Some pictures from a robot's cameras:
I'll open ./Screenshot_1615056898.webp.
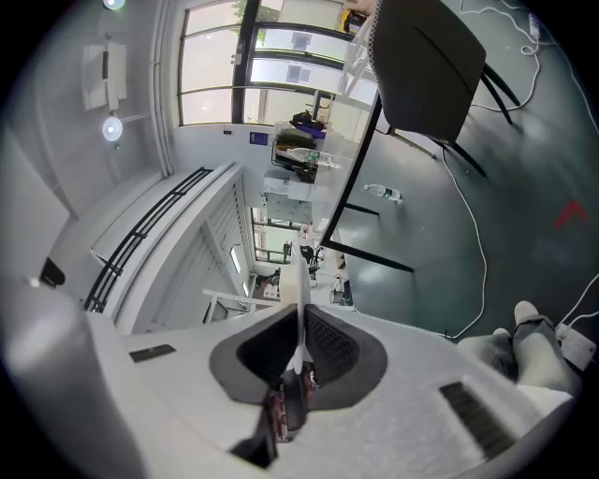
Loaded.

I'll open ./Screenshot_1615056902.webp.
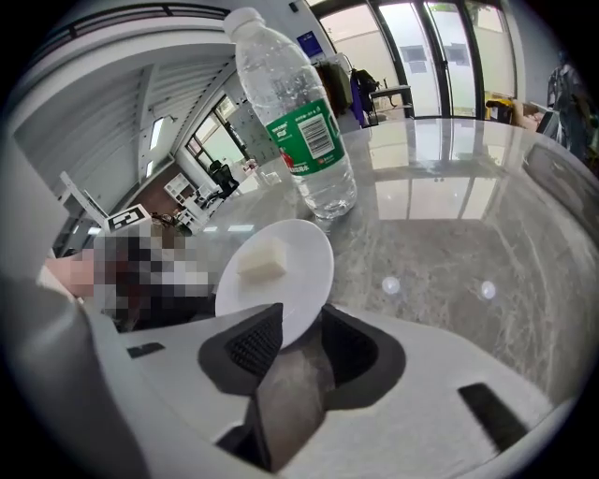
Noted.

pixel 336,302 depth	0.11 m.
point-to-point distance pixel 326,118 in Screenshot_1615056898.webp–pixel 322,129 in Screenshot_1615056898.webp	0.40 m.
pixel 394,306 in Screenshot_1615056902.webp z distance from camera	0.08 m.
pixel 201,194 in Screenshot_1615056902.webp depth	4.35 m.
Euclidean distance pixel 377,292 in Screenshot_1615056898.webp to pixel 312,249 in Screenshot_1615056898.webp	3.06 m.
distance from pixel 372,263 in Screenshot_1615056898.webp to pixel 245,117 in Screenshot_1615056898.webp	4.27 m.
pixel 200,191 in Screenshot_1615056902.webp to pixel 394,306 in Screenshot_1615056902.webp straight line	5.82 m.
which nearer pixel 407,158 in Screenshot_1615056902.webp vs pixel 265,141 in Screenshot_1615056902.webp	Pixel 407,158 in Screenshot_1615056902.webp.
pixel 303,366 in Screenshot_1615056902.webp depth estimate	0.08 m.
